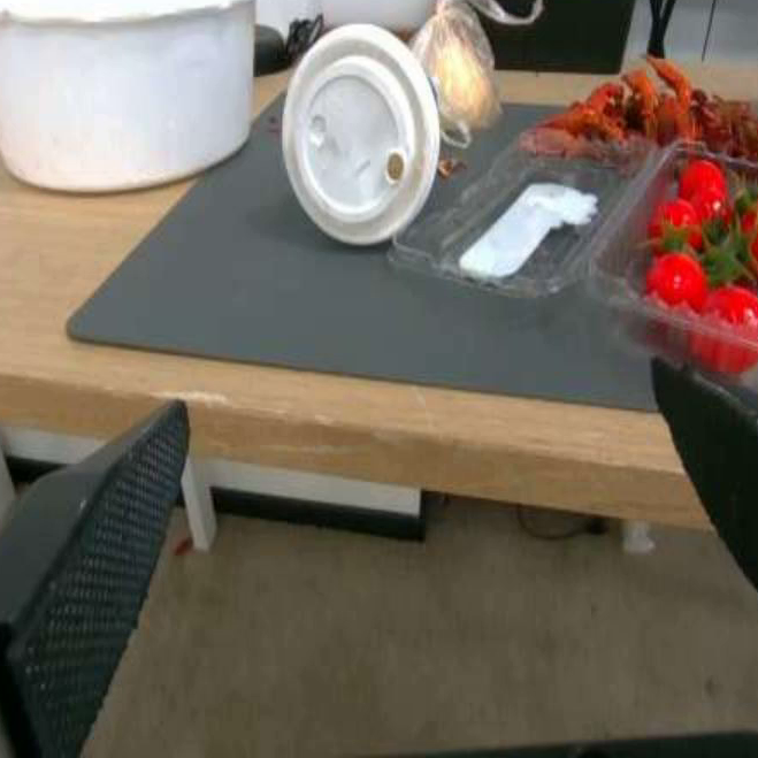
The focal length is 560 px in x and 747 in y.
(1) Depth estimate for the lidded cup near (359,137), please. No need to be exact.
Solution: around 303 millimetres
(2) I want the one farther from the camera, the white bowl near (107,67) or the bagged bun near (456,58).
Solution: the bagged bun
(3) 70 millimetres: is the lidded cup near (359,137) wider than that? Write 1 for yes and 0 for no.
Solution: 1
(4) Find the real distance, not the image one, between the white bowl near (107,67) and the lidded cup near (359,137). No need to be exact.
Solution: around 170 millimetres
